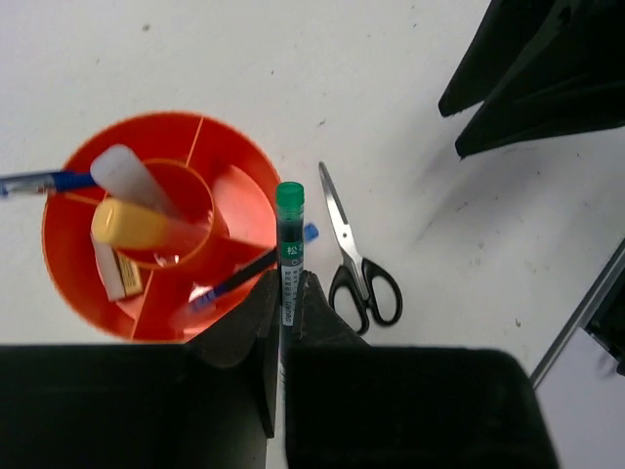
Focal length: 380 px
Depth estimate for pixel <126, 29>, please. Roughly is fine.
about 0.36 m
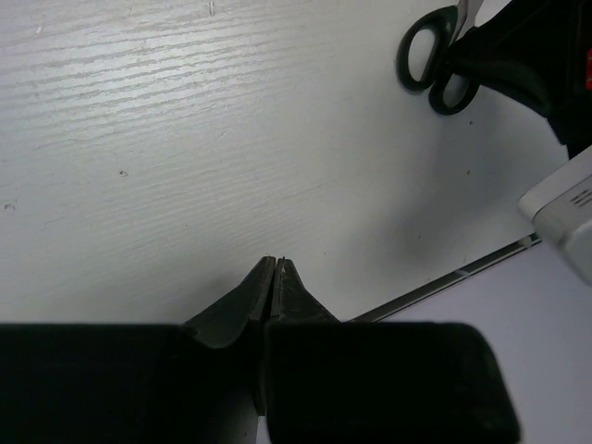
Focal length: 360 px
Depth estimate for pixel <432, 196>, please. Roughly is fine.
about 0.25 m
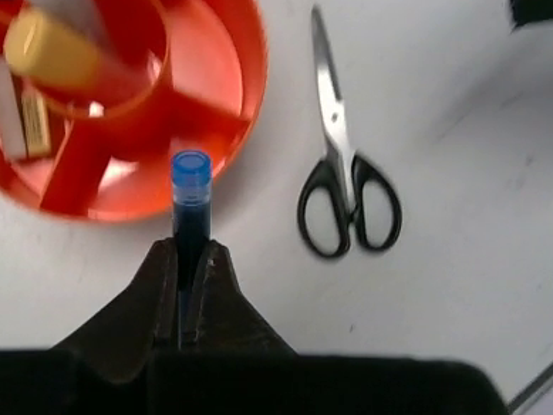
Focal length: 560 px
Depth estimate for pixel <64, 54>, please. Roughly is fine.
about 0.20 m
